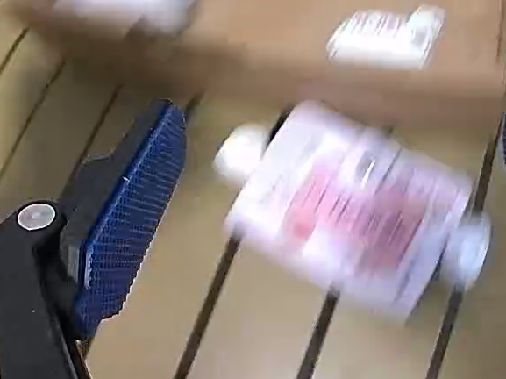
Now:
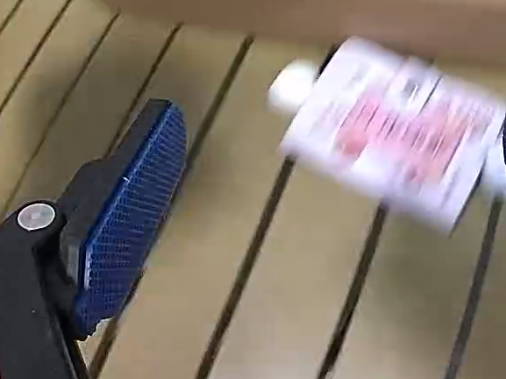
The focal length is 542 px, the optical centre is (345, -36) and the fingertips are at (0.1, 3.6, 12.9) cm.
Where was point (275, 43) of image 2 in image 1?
[224, 101]
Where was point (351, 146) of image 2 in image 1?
[300, 226]
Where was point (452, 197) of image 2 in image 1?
[408, 285]
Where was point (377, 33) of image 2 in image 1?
[333, 96]
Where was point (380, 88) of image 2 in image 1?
[333, 162]
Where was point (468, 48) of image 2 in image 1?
[431, 120]
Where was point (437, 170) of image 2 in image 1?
[394, 254]
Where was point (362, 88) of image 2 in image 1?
[314, 161]
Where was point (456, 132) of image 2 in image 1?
[416, 214]
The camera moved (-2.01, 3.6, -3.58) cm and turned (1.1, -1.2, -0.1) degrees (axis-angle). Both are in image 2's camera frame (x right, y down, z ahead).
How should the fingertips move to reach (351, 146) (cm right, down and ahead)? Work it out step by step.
Match in image 1: (300, 226)
Lens distortion: too large to triangulate
Depth ≈ 27.6 cm
Right of the camera ≈ 0.3 cm
Down from the camera ≈ 9.6 cm
Offset = (right, down, depth) - fingertips = (0.3, 9.6, 27.6) - (0.1, 3.6, 12.9) = (0.2, 6.0, 14.7) cm
Between the fingers? no
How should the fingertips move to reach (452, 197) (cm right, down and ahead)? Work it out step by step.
Match in image 1: (408, 285)
Lens distortion: too large to triangulate
Depth ≈ 24.9 cm
Right of the camera ≈ 5.3 cm
Down from the camera ≈ 11.7 cm
Offset = (right, down, depth) - fingertips = (5.3, 11.7, 24.9) - (0.1, 3.6, 12.9) = (5.2, 8.1, 12.0) cm
Between the fingers? no
